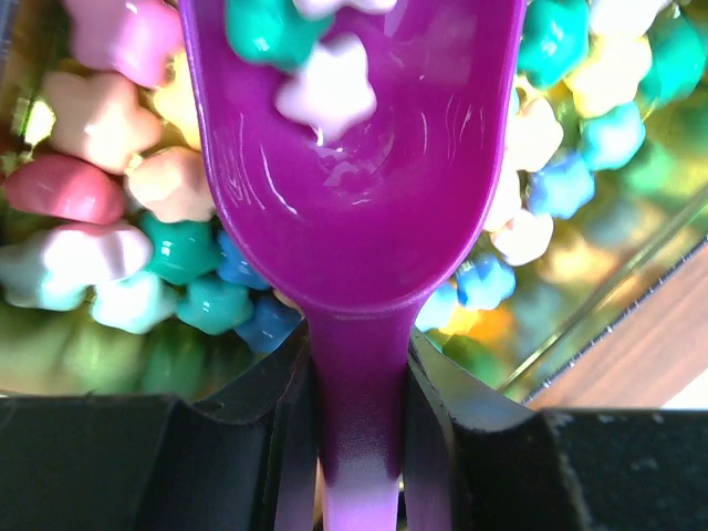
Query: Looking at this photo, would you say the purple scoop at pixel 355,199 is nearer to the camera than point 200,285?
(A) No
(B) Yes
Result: (B)
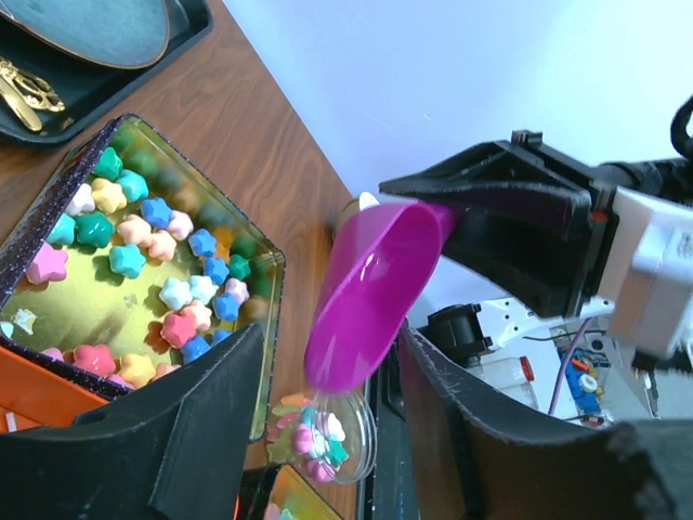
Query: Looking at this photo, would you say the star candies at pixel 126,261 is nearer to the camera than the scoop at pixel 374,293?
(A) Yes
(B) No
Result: (B)
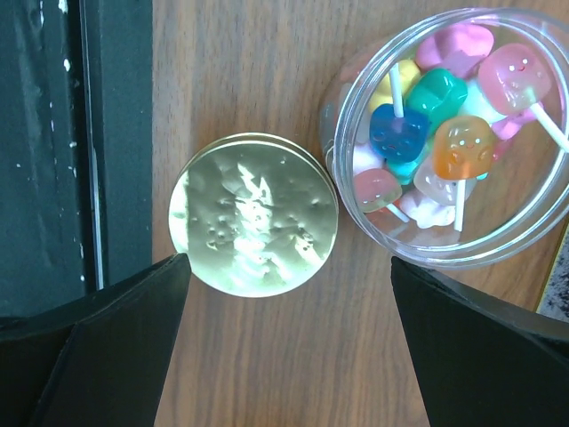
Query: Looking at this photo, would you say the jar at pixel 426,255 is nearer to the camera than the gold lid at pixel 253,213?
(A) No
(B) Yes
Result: (B)
